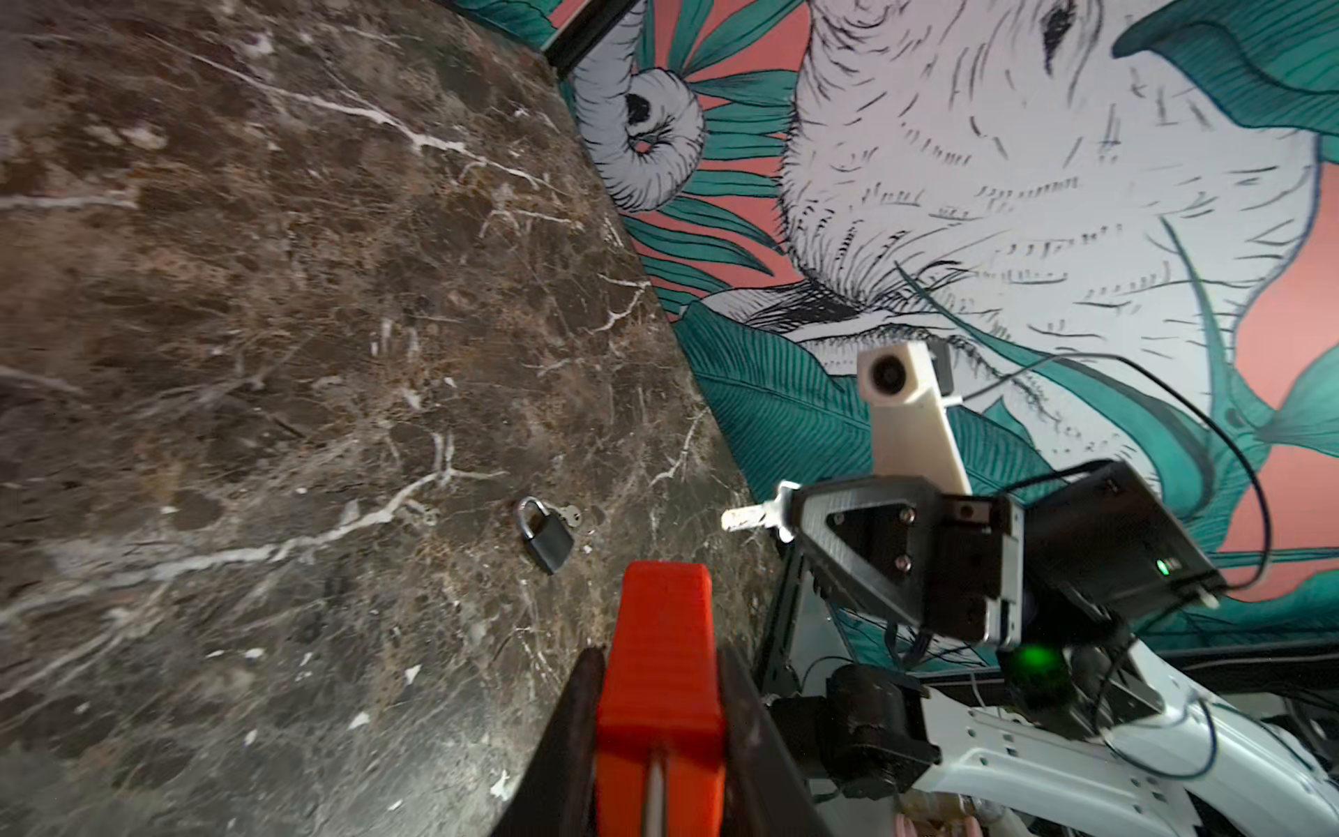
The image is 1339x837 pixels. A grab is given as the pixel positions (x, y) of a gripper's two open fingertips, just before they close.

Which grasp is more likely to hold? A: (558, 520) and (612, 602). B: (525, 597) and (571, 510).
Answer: B

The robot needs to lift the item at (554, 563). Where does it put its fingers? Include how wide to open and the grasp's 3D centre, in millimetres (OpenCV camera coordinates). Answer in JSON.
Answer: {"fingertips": [[523, 573], [565, 516]], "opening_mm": 56, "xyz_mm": [-79, 93, 336]}

